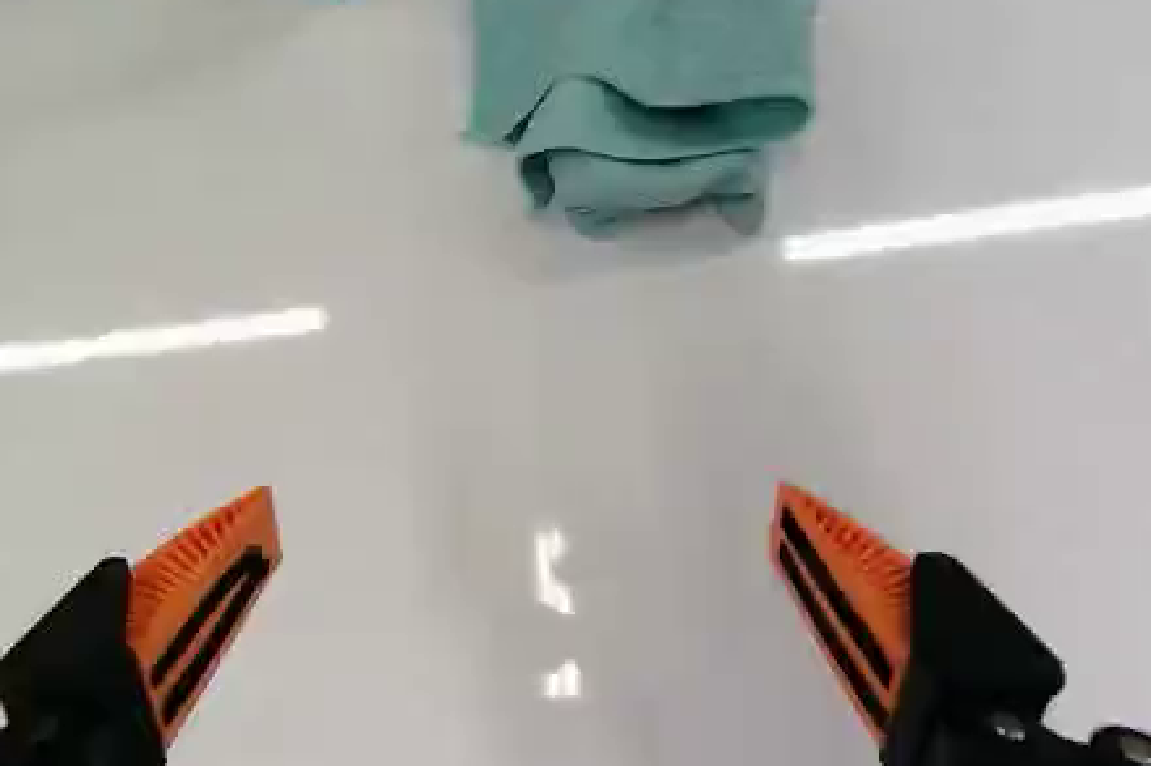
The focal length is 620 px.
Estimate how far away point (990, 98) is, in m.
0.328
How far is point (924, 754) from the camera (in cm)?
11.1
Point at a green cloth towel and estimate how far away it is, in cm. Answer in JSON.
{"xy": [639, 27], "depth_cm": 30.9}
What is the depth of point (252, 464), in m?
0.340
